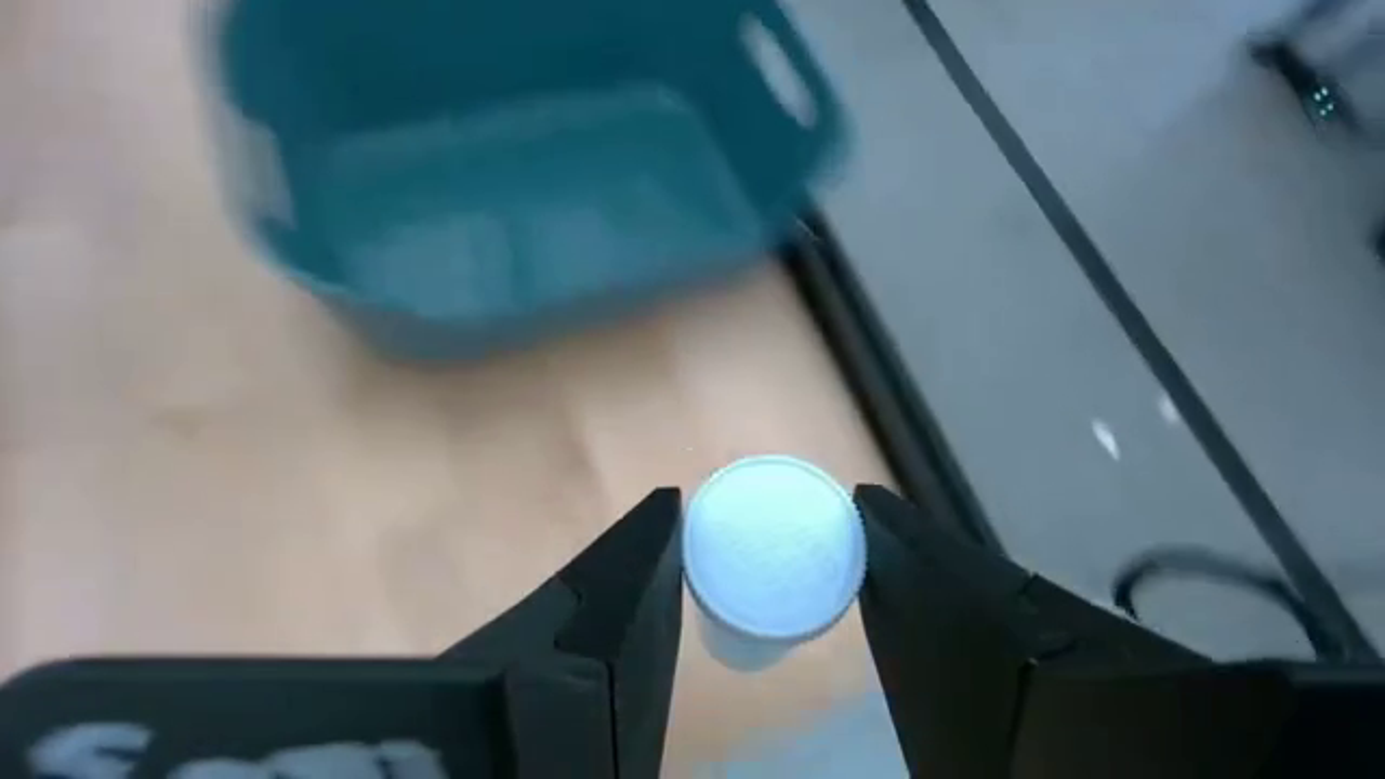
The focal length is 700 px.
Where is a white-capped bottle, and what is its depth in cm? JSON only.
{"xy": [773, 548], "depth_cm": 9.7}
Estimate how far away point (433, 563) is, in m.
0.244
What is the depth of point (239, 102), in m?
0.224
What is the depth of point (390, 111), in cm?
29.7
